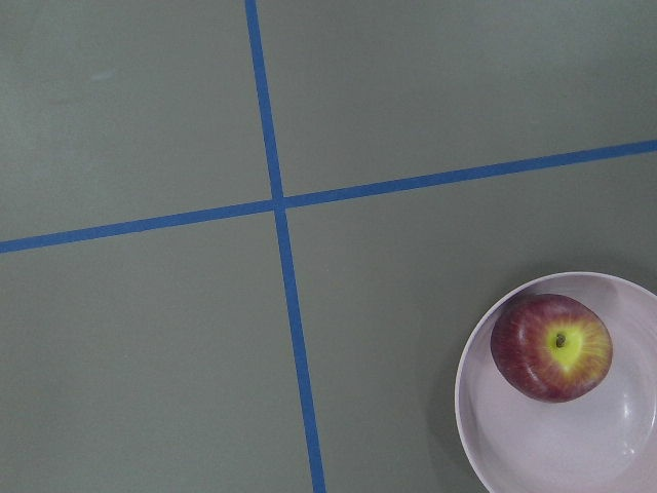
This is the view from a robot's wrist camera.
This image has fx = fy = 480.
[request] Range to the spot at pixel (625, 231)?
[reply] About 16.0 inches from the camera.
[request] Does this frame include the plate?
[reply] Yes
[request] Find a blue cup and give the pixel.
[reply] I can't tell, because I don't see any blue cup.
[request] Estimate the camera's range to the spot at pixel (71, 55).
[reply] The camera is 17.4 inches from the spot at pixel (71, 55).
